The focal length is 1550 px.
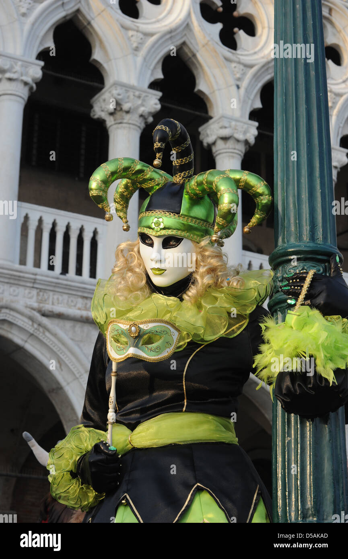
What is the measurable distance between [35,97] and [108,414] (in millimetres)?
14029

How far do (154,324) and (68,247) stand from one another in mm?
14309

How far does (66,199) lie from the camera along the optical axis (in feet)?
61.0

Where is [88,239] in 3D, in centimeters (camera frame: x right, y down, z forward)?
(-78, -36, 1412)

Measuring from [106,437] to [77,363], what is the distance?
338 inches

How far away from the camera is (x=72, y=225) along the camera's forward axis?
14.2m

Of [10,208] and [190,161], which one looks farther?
[10,208]

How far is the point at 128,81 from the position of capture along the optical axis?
14768 mm

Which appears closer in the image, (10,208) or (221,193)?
(221,193)

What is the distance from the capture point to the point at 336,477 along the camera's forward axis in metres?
3.93

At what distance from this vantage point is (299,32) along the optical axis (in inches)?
186

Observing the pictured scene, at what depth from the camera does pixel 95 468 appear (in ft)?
14.2

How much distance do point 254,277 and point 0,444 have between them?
1307 centimetres

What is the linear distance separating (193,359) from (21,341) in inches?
336

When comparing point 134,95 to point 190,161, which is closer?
point 190,161

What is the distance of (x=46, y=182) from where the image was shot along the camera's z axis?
1853 cm

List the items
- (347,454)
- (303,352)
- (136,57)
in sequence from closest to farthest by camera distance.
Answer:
(303,352) → (347,454) → (136,57)

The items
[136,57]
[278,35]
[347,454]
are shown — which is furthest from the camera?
[136,57]

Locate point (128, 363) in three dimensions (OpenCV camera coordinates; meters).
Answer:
(-0.14, 0.25, 4.69)

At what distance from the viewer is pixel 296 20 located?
479 centimetres

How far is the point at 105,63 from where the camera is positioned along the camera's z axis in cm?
1493

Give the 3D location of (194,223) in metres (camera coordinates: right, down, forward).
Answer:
(0.06, -0.17, 4.88)

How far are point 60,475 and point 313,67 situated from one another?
1.43 meters
